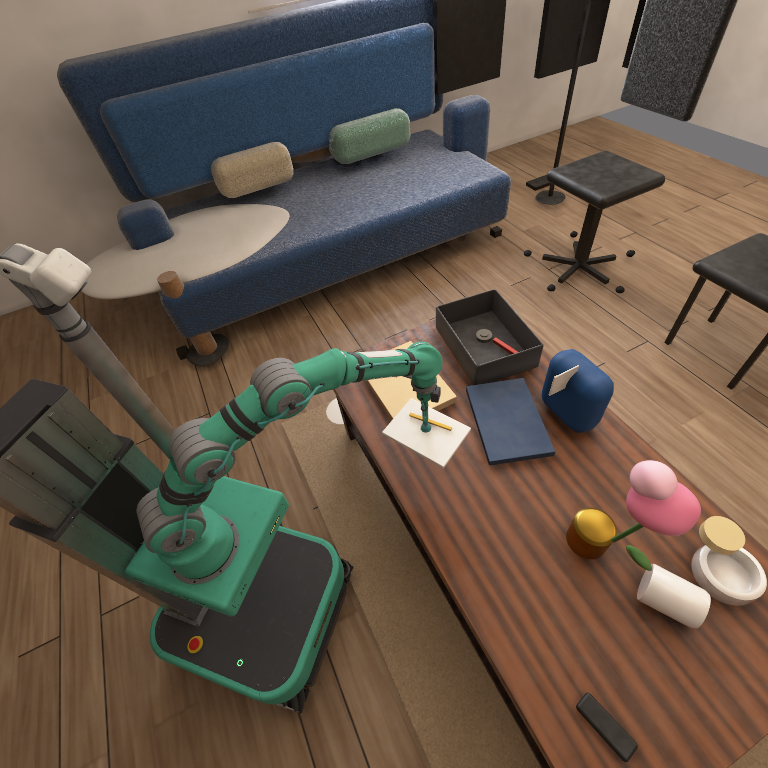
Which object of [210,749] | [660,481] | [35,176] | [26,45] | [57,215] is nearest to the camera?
[660,481]

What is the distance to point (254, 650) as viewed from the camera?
1.355 metres

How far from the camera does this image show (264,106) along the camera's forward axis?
2524 mm

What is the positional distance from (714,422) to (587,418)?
104.6cm

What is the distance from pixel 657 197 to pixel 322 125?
2499 mm

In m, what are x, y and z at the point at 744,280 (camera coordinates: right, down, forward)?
(1.525, -0.438, 1.859)

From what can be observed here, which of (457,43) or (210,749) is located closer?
(210,749)

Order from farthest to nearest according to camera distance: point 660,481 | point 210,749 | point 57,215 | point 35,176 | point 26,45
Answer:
point 57,215 > point 35,176 > point 26,45 > point 210,749 > point 660,481

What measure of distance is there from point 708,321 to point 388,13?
2.529 metres

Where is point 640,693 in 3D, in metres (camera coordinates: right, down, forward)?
(0.607, 0.732, 1.040)

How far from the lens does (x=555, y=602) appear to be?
1182 millimetres

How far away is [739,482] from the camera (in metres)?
1.817

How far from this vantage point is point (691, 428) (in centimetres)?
200.1

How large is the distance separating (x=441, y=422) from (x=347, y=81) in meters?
2.350

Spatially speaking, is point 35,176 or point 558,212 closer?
point 35,176

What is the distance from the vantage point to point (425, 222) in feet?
8.736

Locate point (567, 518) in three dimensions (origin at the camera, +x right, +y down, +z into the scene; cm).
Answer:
(55.4, 40.6, 132.6)

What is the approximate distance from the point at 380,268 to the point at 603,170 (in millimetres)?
1426

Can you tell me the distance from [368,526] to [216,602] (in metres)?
0.889

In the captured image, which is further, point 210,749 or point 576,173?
point 576,173

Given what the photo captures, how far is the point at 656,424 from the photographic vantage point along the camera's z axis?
2032 mm

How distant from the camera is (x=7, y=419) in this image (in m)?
0.828

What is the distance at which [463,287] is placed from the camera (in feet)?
9.247
